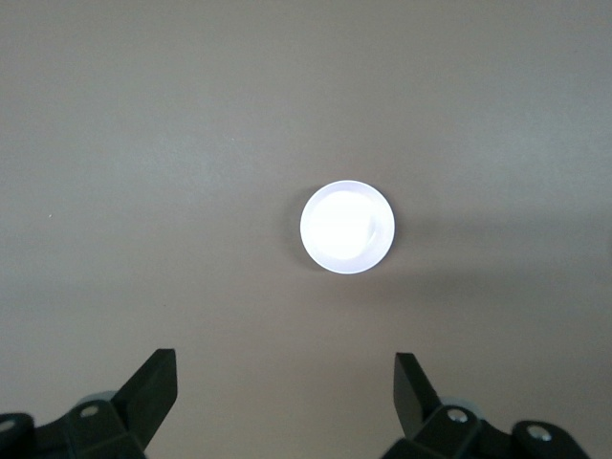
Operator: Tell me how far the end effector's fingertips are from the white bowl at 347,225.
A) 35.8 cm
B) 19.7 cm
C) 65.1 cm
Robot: A)
